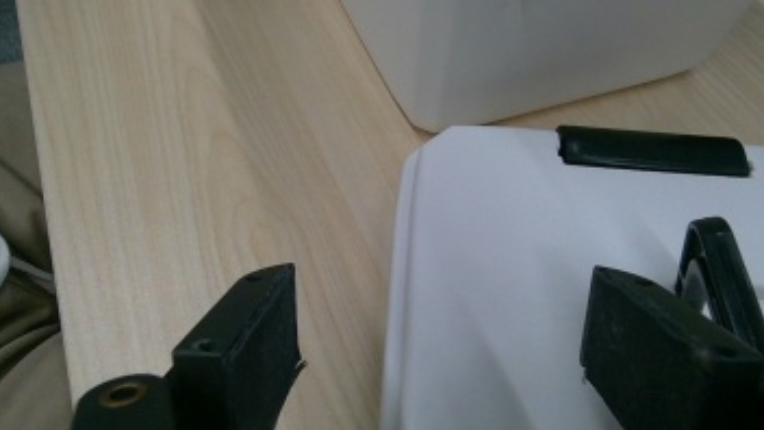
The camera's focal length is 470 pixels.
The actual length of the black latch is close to 67 mm.
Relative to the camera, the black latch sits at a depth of 167 mm.
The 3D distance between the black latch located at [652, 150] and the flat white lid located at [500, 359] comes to 98 mm.
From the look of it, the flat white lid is 132 mm from the camera.
